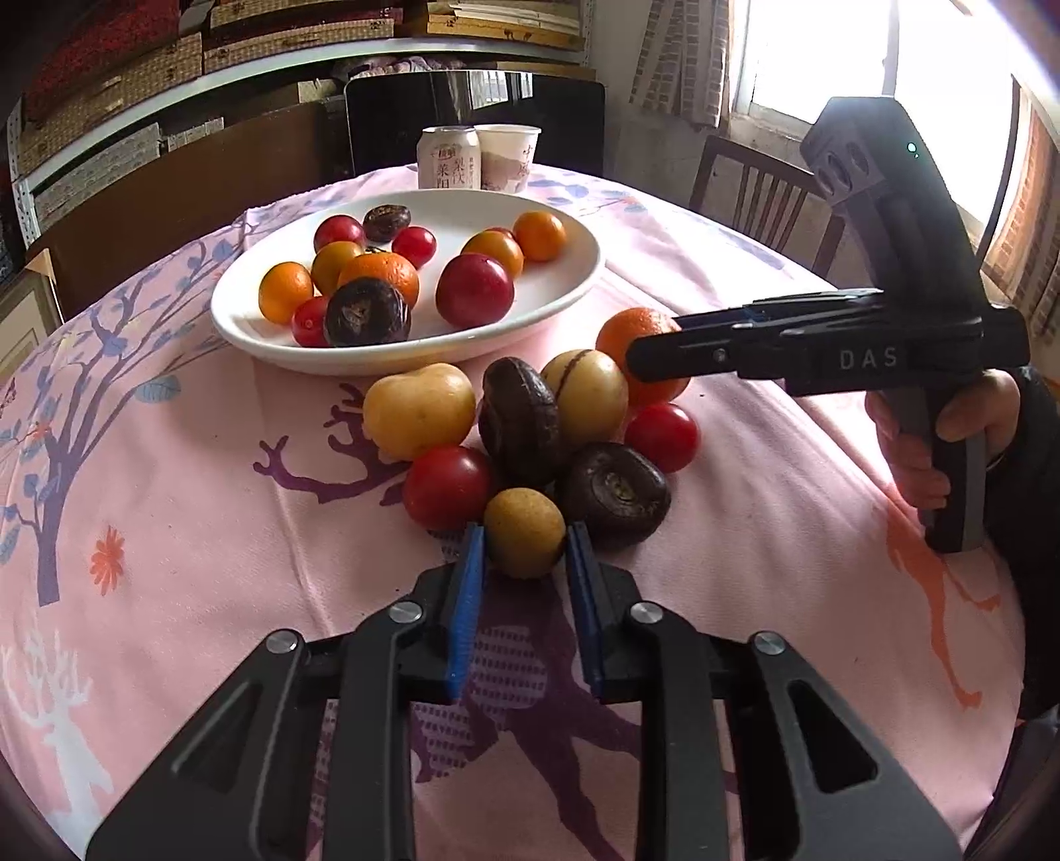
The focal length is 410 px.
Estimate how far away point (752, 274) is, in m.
0.303
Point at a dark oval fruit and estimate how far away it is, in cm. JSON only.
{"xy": [520, 420], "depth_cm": 13.1}
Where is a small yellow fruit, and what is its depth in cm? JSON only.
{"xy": [525, 541], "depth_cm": 11.6}
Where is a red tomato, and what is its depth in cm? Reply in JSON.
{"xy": [445, 487], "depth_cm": 12.4}
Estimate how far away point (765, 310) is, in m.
0.168
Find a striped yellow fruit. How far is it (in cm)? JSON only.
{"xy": [586, 397], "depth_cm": 14.3}
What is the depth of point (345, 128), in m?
0.754
